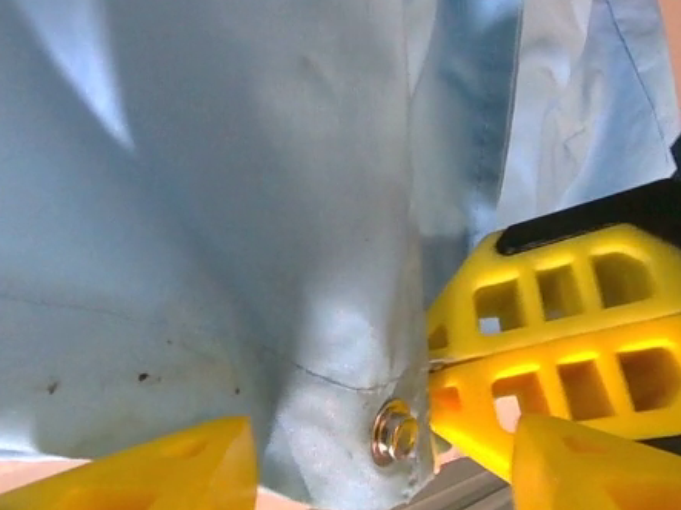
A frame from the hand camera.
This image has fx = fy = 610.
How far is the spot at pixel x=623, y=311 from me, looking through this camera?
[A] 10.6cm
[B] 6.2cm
A

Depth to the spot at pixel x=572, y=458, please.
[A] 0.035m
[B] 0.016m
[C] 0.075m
C

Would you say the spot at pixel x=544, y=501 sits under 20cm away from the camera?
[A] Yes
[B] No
A

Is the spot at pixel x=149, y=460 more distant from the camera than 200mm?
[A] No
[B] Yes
A

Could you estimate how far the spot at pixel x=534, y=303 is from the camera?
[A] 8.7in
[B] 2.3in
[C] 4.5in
C

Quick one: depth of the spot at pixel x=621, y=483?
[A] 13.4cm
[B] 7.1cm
B

